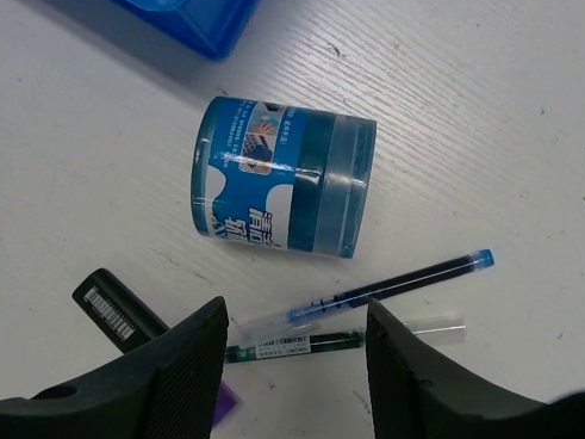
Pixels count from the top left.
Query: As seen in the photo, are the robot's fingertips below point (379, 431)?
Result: No.
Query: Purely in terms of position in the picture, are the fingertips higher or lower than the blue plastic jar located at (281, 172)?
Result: The fingertips are lower in the picture.
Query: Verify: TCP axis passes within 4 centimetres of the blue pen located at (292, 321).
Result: No
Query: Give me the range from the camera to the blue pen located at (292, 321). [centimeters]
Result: Somewhere near 25.5 centimetres.
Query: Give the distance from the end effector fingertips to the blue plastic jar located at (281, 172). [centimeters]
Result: 6.0 centimetres in a straight line.
